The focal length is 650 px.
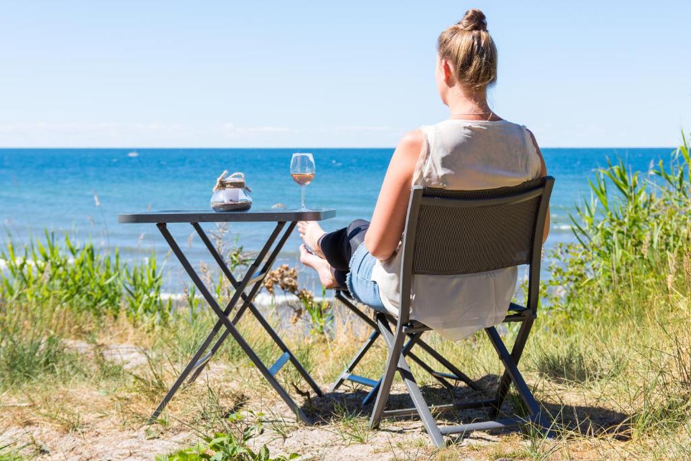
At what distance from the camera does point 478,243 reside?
221cm

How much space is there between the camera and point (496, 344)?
2.48 meters

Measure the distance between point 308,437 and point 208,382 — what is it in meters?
0.75

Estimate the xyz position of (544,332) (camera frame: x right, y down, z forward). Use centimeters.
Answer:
(131, 67, 427)

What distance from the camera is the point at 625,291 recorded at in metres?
4.16

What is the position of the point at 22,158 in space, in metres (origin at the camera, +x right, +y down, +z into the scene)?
(-31.79, -7.11, 63.81)

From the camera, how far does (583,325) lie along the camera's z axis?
3988 mm

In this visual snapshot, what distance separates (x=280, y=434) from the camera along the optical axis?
2527 mm

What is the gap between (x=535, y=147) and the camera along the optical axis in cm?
225

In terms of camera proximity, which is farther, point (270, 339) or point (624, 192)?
point (624, 192)

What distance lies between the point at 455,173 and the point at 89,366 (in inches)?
99.6

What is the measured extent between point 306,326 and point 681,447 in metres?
3.36

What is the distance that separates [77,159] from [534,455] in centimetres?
6522

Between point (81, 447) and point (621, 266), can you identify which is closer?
point (81, 447)

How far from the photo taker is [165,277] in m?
9.36

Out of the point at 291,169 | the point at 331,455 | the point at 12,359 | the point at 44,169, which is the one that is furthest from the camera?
the point at 44,169

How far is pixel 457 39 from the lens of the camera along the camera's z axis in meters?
2.15

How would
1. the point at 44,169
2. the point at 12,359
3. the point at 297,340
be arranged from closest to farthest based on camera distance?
1. the point at 12,359
2. the point at 297,340
3. the point at 44,169

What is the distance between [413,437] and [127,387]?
56.5 inches

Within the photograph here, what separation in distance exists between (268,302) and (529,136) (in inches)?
213

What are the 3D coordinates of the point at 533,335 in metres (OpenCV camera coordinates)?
(1.11, 0.62, 3.84)

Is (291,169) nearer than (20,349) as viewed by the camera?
Yes

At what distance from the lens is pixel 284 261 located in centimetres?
1198
